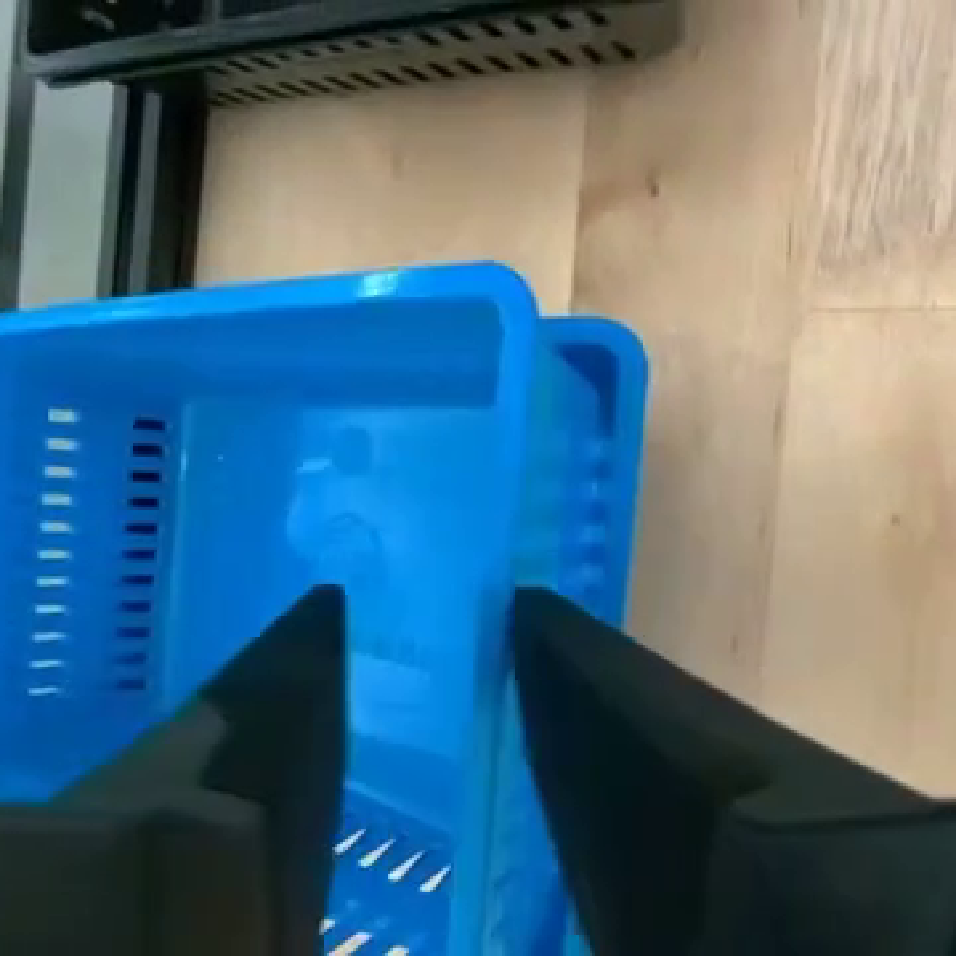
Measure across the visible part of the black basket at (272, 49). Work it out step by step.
Physical size ~ 14.3 cm
Edge pixels: (25, 53), (657, 53)
Size in the image = 657 - 25 = 632 px
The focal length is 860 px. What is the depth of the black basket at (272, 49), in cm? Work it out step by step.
Depth = focal length * physical size / size in the image = 860 * 14.3 / 632 = 19.5 cm
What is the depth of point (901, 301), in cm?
16.6
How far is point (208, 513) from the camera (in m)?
0.231
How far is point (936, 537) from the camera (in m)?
0.163
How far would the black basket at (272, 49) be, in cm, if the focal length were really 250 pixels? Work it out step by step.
Depth = focal length * physical size / size in the image = 250 * 14.3 / 632 = 5.7 cm
